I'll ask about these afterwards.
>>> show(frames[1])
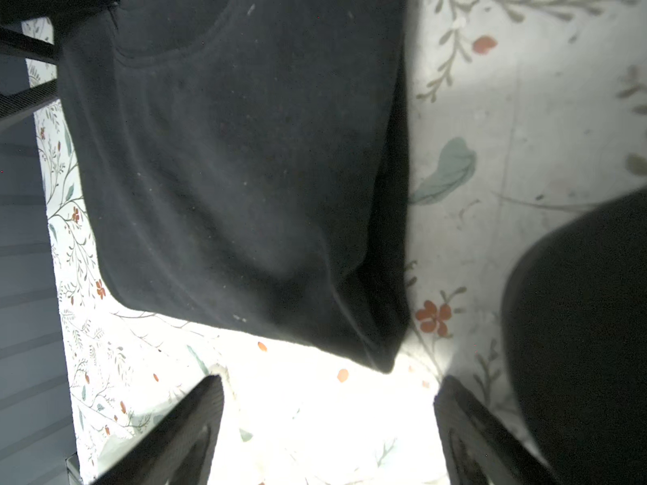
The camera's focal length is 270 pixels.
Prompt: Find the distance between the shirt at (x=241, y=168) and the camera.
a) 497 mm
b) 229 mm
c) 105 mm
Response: c

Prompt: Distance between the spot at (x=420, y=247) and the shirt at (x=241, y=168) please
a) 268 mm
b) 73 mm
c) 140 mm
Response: b

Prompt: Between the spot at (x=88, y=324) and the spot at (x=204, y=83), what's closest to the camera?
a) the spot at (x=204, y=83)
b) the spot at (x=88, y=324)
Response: a

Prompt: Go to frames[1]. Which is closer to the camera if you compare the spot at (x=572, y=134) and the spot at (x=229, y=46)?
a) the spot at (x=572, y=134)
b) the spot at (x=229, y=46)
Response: a

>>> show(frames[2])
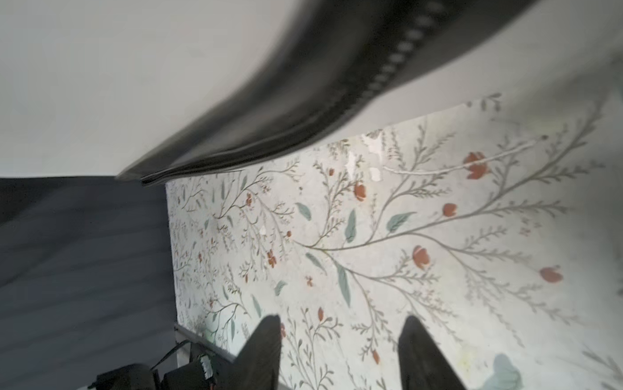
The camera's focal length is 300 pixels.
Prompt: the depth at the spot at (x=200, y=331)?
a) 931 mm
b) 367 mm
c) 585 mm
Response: c

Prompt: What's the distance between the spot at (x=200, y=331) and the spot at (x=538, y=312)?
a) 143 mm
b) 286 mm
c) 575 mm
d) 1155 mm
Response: c

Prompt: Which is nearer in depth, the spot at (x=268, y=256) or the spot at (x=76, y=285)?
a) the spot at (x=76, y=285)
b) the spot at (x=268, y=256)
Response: b

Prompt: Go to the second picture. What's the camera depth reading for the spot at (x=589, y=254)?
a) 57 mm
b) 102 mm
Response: b

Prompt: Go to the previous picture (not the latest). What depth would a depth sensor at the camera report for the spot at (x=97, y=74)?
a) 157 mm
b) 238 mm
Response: a

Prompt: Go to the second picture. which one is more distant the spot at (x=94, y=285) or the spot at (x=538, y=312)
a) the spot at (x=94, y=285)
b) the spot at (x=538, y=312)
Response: a

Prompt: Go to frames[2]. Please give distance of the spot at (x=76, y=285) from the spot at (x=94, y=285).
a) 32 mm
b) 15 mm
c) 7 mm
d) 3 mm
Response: a

